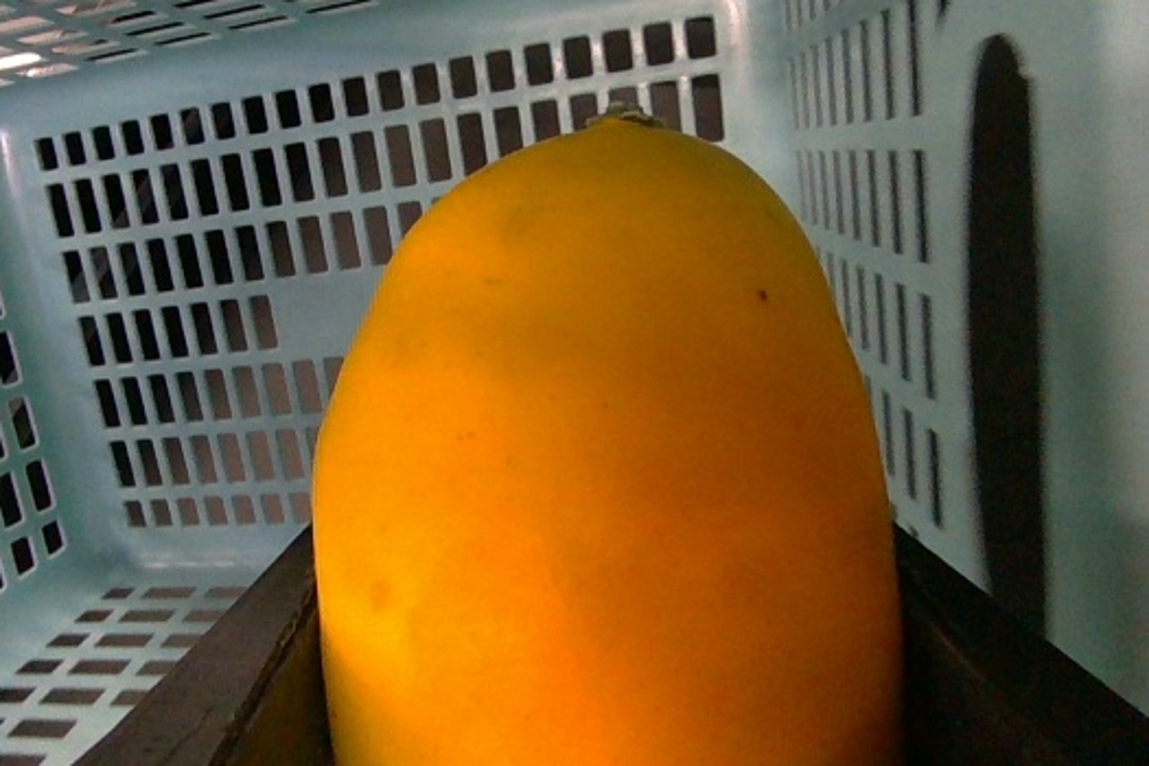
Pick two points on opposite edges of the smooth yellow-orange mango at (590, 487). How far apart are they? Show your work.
Real span ≈ 5.2 cm
Endpoints: (314, 497), (883, 478)
Apparent span = √((883 - 314)² + (497 - 478)²) = 569 px
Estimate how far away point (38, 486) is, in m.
0.364
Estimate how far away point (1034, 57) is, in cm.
11.3
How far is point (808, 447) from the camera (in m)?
0.073
